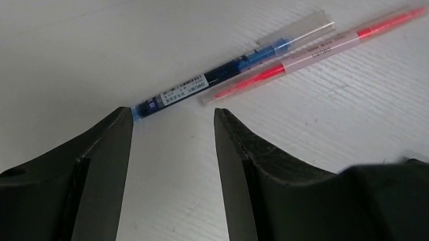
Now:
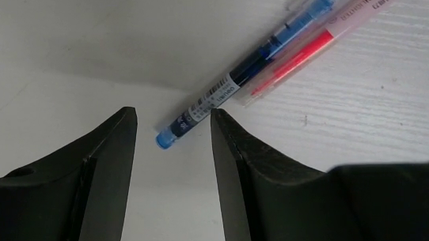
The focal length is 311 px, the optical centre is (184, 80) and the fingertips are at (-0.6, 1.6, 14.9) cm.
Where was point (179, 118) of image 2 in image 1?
[149, 99]
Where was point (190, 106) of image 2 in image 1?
[163, 91]
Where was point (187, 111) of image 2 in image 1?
[160, 94]
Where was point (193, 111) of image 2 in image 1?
[165, 94]
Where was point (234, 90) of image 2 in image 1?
[204, 86]
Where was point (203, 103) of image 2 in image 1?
[176, 90]
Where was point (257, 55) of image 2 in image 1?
[232, 65]
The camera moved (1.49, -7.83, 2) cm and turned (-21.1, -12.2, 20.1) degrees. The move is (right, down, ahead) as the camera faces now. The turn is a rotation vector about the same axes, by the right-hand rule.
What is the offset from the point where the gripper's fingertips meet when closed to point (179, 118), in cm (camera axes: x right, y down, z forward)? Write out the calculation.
Match in image 1: (149, 99)
Lens distortion: small
Without the rotation = (149, 99) rotated by (21.1, 12.2, -20.1) degrees = (203, -17)
Shift in y = -17 - 118 = -135 px
Pixels from centre = -17 - 80 = -97 px
Depth = (focal length * move down - pixels from centre * move ahead) / shift = (311 * (-7.83) - (-97) * 2) / (-135) = (-2435.13 - (-194)) / (-135) = -2241.13 / (-135) = 16.6 cm
Right of the camera = (x - centre x) * depth / focal length = (179 - 184) * 16.6 / 311 = -0.3 cm
Down from the camera = (y - centre y) * depth / focal length = (118 - 80) * 16.6 / 311 = 2.0 cm
From the fingertips = (right, down, depth) - fingertips = (-0.3, 2.0, 16.6) - (-0.6, 1.6, 14.9) = (0.3, 0.4, 1.7) cm
Between the fingers? maybe
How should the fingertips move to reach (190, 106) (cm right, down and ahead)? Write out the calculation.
Match in image 1: (163, 91)
Lens distortion: small
Without the rotation = (163, 91) rotated by (21.1, 12.2, -20.1) degrees = (214, -31)
Shift in y = -31 - 106 = -137 px
Pixels from centre = -31 - 80 = -111 px
Depth = (focal length * move down - pixels from centre * move ahead) / shift = (311 * (-7.83) - (-111) * 2) / (-137) = (-2435.13 - (-222)) / (-137) = -2213.13 / (-137) = 16.2 cm
Right of the camera = (x - centre x) * depth / focal length = (190 - 184) * 16.2 / 311 = 0.3 cm
Down from the camera = (y - centre y) * depth / focal length = (106 - 80) * 16.2 / 311 = 1.4 cm
From the fingertips = (right, down, depth) - fingertips = (0.3, 1.4, 16.2) - (-0.6, 1.6, 14.9) = (0.9, -0.2, 1.3) cm
Between the fingers? maybe
